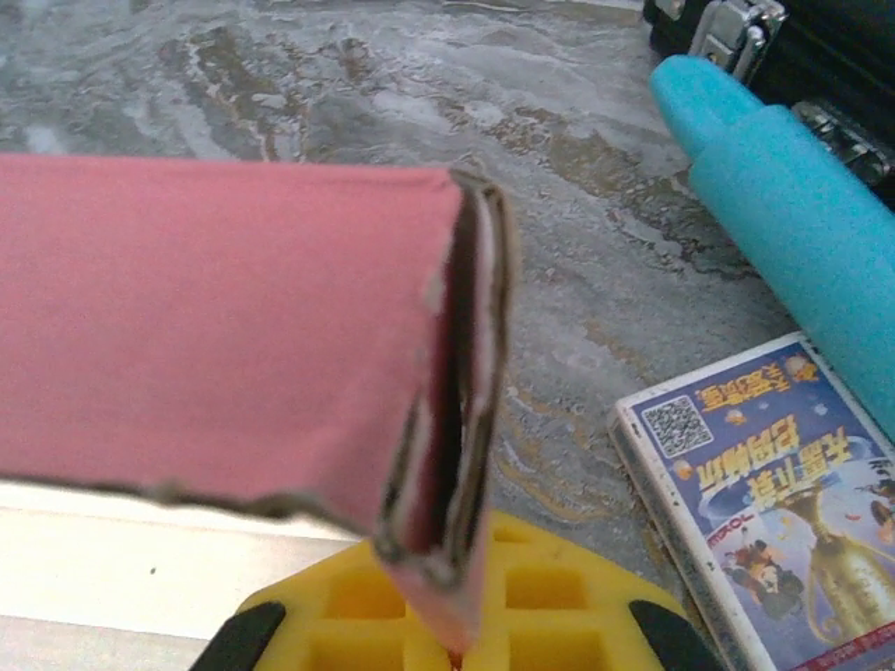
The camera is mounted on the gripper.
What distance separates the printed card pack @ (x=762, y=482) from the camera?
about 13.4 cm
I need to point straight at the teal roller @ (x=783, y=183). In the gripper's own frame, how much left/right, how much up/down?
right by 8.9 cm, up by 4.7 cm
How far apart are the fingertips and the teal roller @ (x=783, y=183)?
about 12.8 cm
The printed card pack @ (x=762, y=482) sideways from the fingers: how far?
right by 7.7 cm
